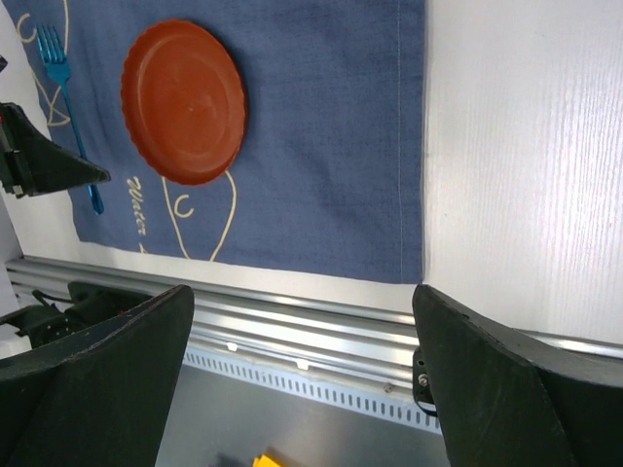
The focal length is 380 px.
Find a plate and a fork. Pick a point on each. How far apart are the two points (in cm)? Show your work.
Plate: at (183, 102), depth ≈ 43.7 cm
Fork: at (63, 88), depth ≈ 51.3 cm
Difference across the image ≈ 19.6 cm
Depth difference = 51.3 − 43.7 = 7.6 cm
Total distance = √(difference across the image² + depth difference²) = √(19.6² + 7.6²) = 21.0 cm
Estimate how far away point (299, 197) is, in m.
0.42
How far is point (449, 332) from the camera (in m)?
0.11
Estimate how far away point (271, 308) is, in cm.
49.8
